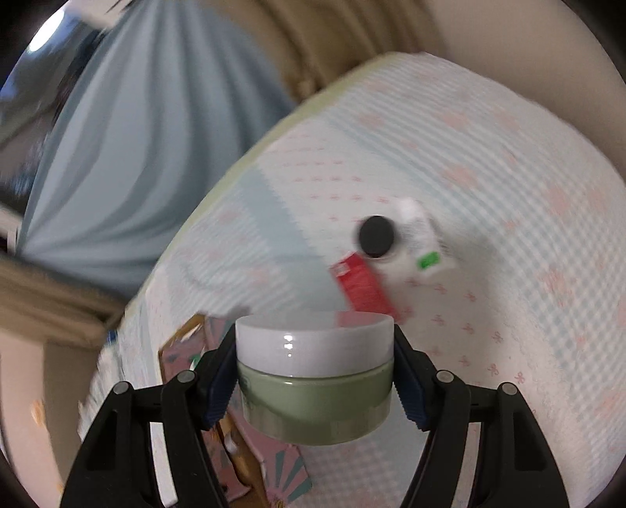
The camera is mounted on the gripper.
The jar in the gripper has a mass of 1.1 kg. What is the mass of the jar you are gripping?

The jar has a mass of 1.1 kg.

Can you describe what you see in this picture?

A gripper holds a white-lidded jar with a green lower part above a pale patterned cloth, where a red item, a black round object and a white item lie near a blue drape.

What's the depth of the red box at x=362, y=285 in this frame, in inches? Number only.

11

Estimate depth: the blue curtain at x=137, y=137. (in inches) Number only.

21

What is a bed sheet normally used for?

Covering a mattress

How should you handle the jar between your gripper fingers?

Grip its sides firmly and keep it upright

